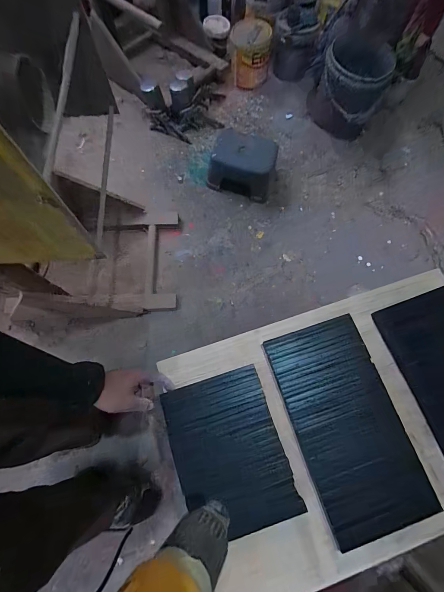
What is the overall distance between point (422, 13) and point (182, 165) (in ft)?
3.460

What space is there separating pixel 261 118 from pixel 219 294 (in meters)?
0.951

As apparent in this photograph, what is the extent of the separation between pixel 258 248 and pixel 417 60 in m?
1.028

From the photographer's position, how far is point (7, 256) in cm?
59.6

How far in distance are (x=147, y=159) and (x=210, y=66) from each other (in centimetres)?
65.7

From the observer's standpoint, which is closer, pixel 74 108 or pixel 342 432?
pixel 342 432

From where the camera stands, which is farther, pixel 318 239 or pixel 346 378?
pixel 318 239

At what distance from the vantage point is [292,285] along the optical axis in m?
1.147

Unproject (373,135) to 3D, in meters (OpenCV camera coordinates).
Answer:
(0.733, -0.777, 1.405)

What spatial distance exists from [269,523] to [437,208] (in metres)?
1.660

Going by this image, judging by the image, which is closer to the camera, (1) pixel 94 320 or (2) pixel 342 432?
(2) pixel 342 432

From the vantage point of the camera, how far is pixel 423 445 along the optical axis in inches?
19.44

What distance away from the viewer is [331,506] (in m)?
0.460

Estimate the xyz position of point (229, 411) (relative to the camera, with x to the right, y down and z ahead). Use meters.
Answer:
(0.013, 0.199, 0.502)

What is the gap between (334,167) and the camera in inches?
53.97

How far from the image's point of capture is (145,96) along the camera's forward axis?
4.371 ft

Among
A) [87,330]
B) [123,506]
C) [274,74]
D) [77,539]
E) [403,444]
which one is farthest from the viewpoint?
[274,74]

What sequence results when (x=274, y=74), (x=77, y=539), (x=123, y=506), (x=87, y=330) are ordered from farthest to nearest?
(x=274, y=74)
(x=87, y=330)
(x=123, y=506)
(x=77, y=539)

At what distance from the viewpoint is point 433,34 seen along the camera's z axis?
1.127 m

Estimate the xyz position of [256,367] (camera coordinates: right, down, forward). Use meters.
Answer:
(0.063, 0.130, 0.529)

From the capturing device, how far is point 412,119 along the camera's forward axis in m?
1.356

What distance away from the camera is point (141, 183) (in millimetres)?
1276

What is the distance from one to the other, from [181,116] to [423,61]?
104.2 cm
